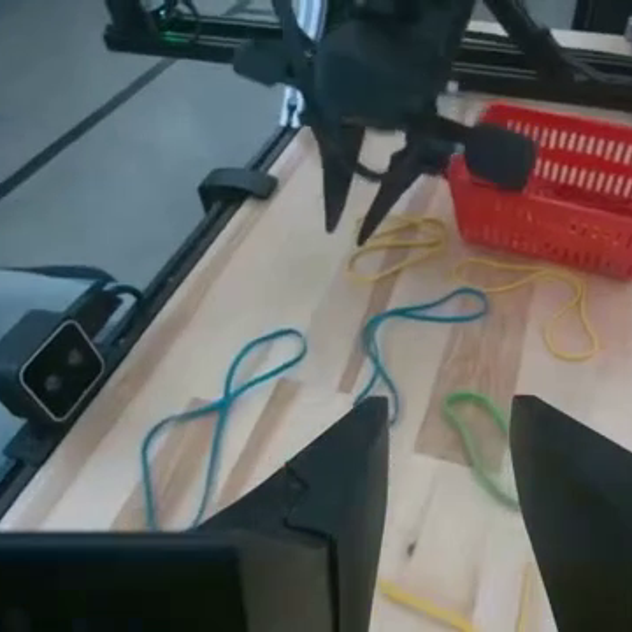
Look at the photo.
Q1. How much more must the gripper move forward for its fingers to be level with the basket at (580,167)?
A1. Along the gripper's pointing direction, the basket at (580,167) lies ahead of the fingertips by 357 millimetres.

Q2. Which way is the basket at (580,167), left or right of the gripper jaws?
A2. Horizontally, the basket at (580,167) is offset from the gripper to the right.

